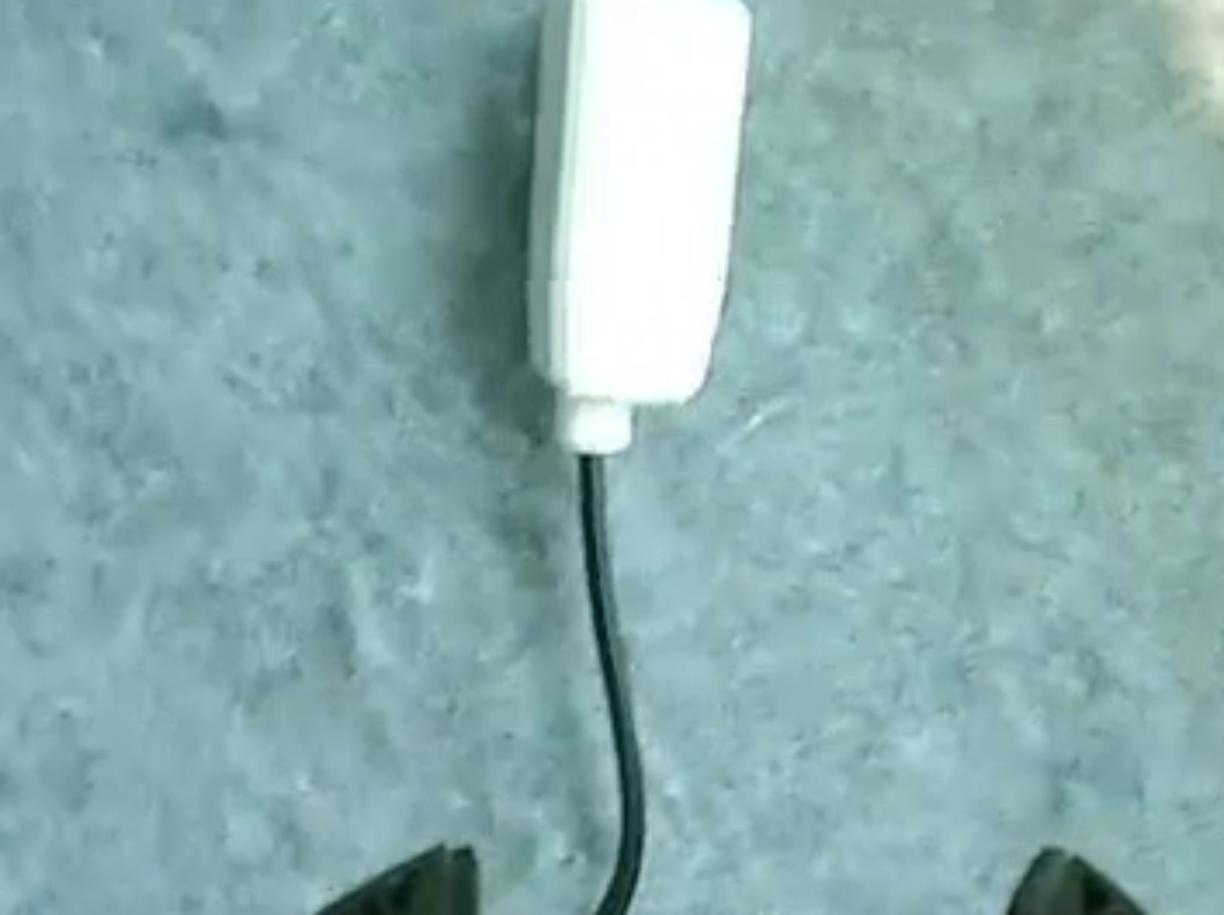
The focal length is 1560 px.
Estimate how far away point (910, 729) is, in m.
0.24
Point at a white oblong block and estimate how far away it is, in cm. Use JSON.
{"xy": [639, 192], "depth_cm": 19.7}
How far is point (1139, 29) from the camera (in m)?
0.22
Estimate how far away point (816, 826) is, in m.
0.24
